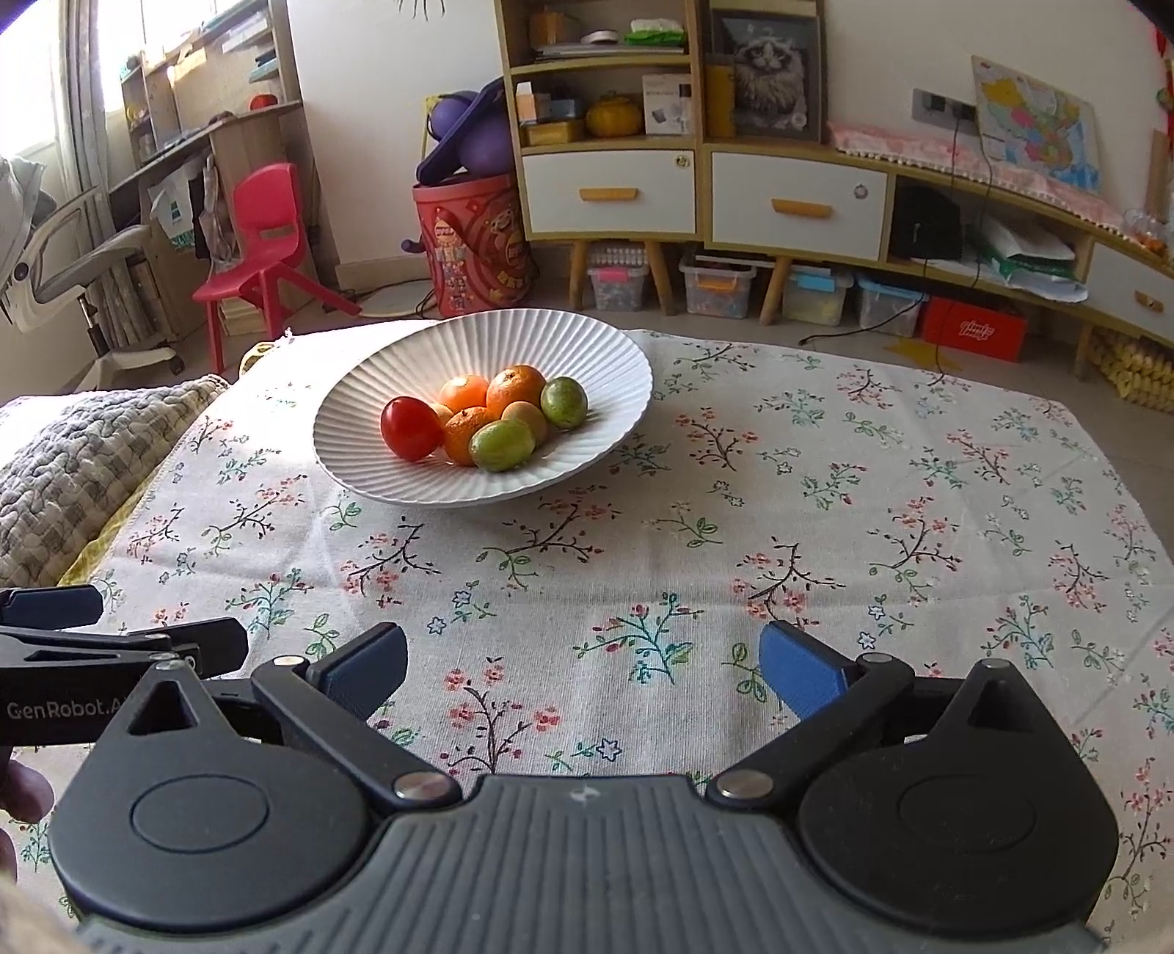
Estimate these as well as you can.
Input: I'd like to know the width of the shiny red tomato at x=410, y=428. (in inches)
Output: About 1.3 in across.
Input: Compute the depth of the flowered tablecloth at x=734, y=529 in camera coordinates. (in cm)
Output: 27.5 cm.
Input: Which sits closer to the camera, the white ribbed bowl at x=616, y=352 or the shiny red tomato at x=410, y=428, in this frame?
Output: The shiny red tomato is closer.
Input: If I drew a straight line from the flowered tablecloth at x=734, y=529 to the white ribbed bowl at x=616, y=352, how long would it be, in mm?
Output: Looks like 144 mm.
